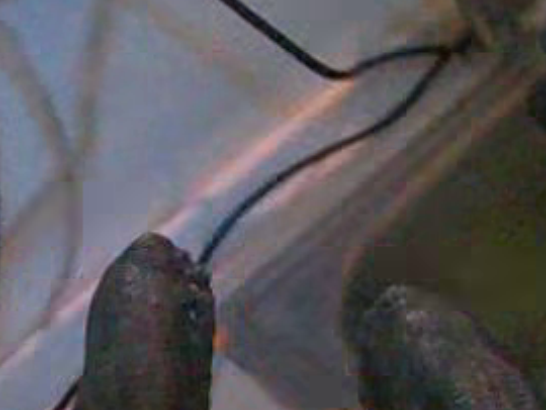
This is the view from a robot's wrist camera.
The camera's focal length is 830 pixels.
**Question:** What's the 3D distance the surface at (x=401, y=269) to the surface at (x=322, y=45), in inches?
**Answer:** Around 6.7 in

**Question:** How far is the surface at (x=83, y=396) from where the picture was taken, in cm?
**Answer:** Around 7.5 cm

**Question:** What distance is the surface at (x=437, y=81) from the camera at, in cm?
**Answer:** Around 53.8 cm

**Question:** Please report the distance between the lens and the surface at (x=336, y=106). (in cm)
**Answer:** Around 53.1 cm

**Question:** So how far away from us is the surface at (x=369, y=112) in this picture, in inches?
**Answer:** Around 20.9 in

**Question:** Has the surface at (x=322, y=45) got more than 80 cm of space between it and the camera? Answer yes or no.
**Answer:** No

